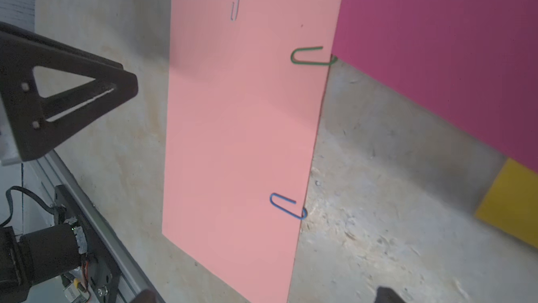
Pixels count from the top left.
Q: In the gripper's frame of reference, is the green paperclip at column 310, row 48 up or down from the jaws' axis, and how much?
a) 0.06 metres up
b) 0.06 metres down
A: a) 0.06 metres up
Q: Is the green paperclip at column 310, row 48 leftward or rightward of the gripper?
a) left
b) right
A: b) right
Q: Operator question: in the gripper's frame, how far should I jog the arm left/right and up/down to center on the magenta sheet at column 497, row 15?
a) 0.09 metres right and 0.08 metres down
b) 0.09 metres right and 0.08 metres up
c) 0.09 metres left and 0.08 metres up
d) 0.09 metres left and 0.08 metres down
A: b) 0.09 metres right and 0.08 metres up
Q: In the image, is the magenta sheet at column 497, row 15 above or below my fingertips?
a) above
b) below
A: a) above
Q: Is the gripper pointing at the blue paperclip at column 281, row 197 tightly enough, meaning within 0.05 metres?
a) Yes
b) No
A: a) Yes
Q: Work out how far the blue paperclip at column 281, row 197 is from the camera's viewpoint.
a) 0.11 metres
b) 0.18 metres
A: b) 0.18 metres
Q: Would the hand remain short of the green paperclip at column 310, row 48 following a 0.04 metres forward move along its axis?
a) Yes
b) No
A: a) Yes
